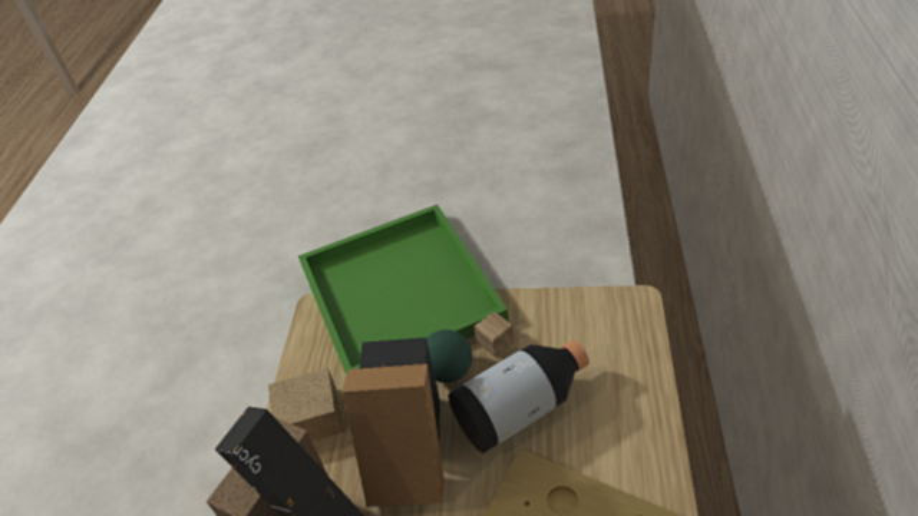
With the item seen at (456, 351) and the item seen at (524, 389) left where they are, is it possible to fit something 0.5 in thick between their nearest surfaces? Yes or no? Yes
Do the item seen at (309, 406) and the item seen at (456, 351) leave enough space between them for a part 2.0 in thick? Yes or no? Yes
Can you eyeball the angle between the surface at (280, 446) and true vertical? ~24°
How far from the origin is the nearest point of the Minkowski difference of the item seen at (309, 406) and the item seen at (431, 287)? ~0.6 in
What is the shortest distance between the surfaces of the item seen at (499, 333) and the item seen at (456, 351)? ~0.8 in
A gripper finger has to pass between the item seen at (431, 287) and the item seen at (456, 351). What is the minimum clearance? ~0.2 in
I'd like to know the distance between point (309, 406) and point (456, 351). ~6.3 in
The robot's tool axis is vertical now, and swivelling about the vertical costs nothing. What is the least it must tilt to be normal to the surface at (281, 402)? ~0°
